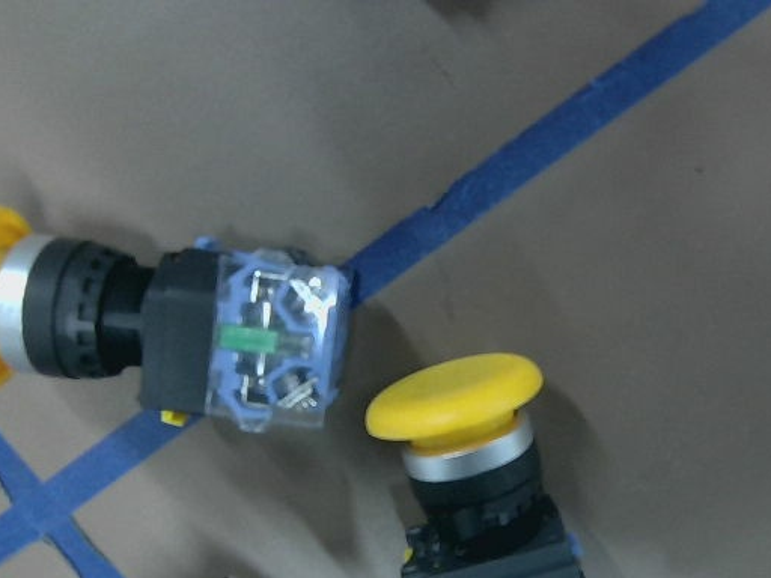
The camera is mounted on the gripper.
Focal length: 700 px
est. length of the yellow button at <458, 402>	3.8 cm.
